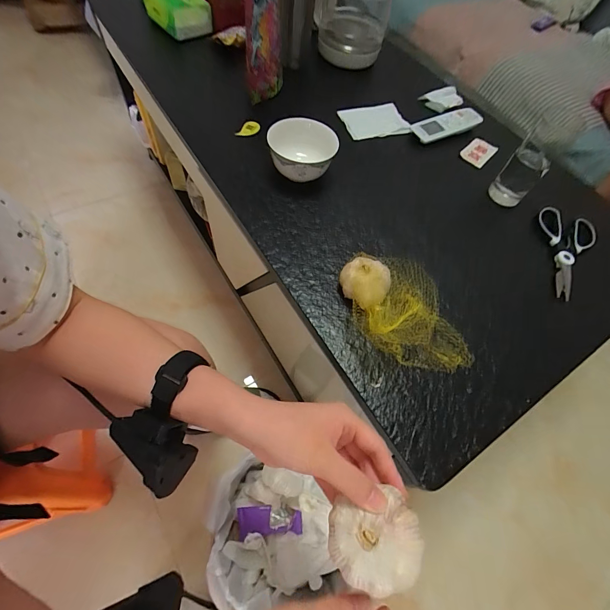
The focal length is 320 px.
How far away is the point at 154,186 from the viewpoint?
3.505ft

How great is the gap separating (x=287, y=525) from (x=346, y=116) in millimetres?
770

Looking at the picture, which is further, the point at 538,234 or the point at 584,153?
the point at 584,153

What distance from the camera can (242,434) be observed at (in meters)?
0.243

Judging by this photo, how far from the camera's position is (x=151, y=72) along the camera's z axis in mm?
838

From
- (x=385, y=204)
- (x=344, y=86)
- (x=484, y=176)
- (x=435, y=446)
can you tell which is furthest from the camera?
(x=344, y=86)

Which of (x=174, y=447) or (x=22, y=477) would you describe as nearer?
(x=174, y=447)

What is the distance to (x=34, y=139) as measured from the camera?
122.3 centimetres

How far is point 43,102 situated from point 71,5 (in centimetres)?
42.5

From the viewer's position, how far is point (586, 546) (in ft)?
2.322

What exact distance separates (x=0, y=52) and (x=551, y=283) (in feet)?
6.977

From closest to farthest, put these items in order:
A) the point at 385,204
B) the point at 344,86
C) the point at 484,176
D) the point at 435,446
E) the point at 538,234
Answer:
the point at 435,446
the point at 538,234
the point at 484,176
the point at 385,204
the point at 344,86

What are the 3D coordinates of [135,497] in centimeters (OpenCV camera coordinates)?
(-36.6, 41.6, 68.5)

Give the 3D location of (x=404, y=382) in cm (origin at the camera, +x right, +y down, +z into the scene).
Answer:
(12.0, 9.3, 38.3)

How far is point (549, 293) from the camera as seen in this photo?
48.3cm

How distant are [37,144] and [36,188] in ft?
0.647

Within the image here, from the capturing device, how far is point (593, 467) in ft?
2.501

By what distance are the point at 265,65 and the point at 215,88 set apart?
0.605 feet

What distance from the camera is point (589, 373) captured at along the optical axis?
31.79 inches

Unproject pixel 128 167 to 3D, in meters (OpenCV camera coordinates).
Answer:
(-0.619, -0.483, 1.111)

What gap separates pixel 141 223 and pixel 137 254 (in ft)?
0.338

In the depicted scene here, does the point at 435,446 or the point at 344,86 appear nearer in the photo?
the point at 435,446

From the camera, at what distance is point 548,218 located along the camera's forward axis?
0.561 metres
